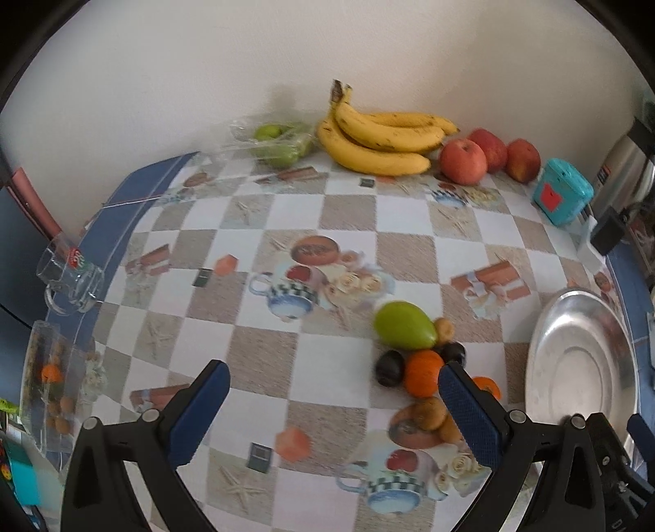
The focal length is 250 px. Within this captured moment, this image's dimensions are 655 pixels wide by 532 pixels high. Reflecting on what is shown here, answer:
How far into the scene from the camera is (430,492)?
0.467ft

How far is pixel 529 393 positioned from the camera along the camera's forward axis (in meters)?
0.145

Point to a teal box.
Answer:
(561,197)

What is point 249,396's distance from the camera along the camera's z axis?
197 mm

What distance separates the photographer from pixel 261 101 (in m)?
0.362

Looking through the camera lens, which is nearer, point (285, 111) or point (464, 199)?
point (464, 199)

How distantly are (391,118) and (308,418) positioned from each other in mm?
394

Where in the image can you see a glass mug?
[70, 274]

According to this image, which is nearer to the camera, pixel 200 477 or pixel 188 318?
pixel 200 477

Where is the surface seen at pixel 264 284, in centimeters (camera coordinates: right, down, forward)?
(-6.9, -0.4, 25.3)

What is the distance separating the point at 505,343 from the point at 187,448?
25.8 cm

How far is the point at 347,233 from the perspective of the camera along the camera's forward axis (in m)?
0.277

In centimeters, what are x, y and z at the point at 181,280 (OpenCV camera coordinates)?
(-18.0, -0.9, 26.4)

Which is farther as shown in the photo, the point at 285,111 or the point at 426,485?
the point at 285,111

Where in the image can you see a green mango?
(403, 325)

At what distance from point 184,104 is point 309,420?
0.597m

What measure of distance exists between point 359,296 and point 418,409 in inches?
4.58

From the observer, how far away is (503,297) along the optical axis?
0.731 feet

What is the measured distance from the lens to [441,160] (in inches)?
12.07

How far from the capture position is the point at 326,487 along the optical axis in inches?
6.05
